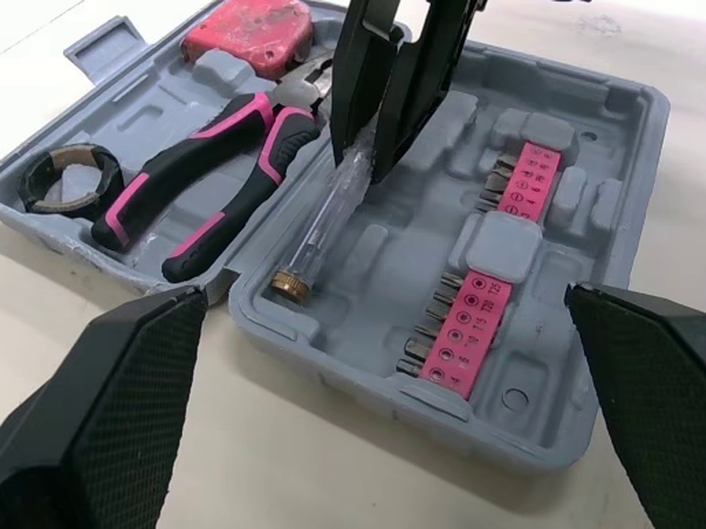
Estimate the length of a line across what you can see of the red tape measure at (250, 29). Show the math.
True span ≈ 5.8 cm
Endpoints: (204, 19), (310, 44)
Span in the image = sqrt((310 - 204)^2 + (44 - 19)^2) = 109 px
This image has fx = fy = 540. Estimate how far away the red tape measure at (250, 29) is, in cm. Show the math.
Depth = focal length * true span / span in the image = 540 * 5.8 / 109 = 28.7 cm
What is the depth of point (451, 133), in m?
0.235
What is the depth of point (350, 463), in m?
0.162
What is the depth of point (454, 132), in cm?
23.6
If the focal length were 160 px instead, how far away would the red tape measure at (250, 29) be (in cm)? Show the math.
Depth = focal length * true span / span in the image = 160 * 5.8 / 109 = 8.5 cm
